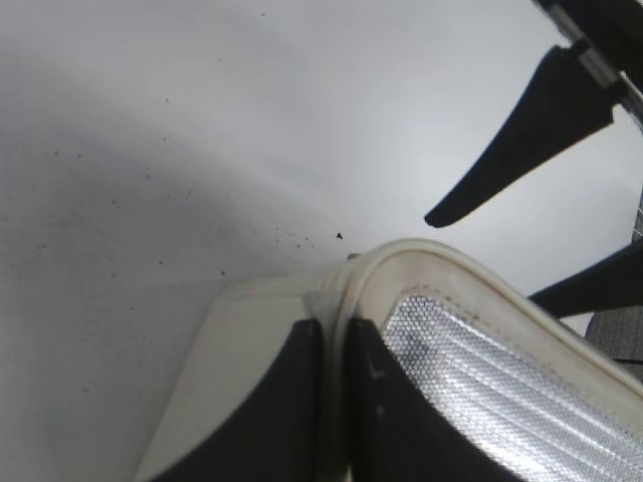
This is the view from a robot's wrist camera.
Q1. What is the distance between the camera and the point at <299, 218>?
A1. roughly 26.5 cm

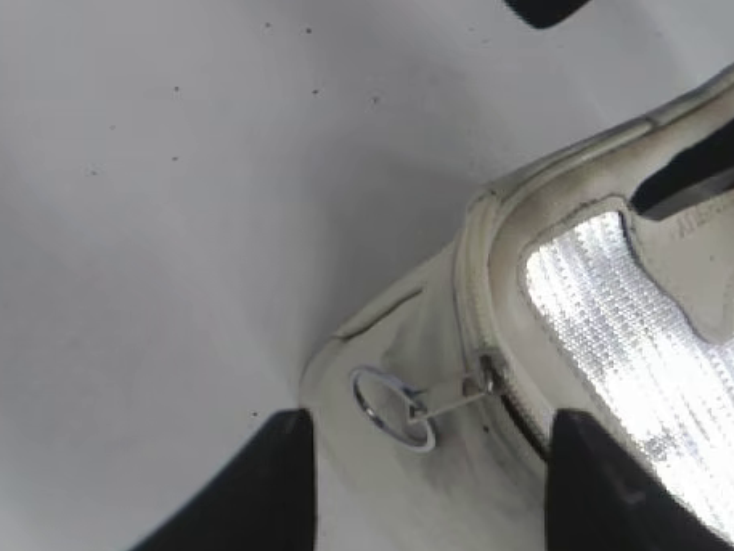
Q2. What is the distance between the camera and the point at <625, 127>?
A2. roughly 21.0 cm

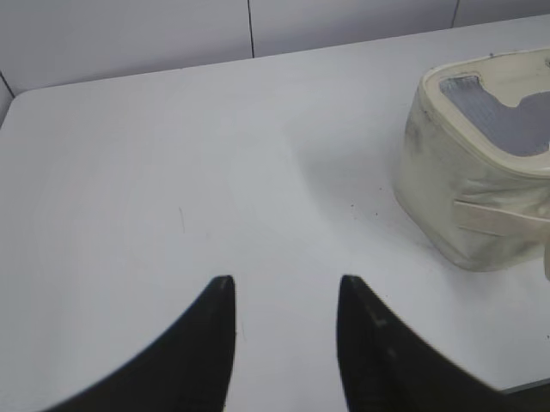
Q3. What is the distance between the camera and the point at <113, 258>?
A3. roughly 44.1 cm

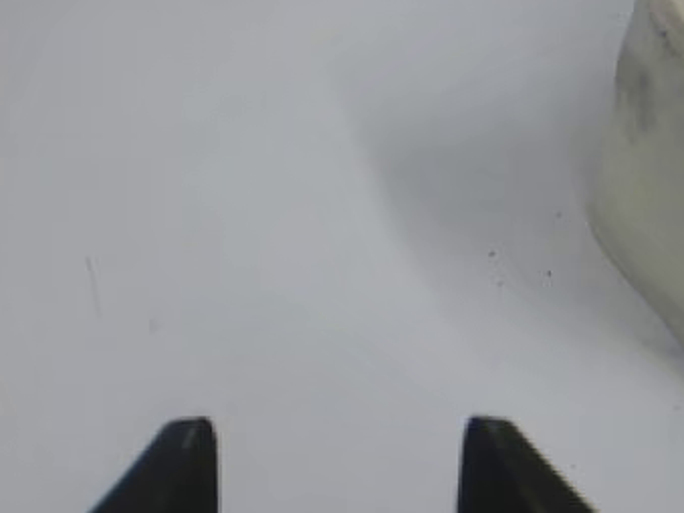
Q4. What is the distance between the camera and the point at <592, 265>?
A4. roughly 47.1 cm

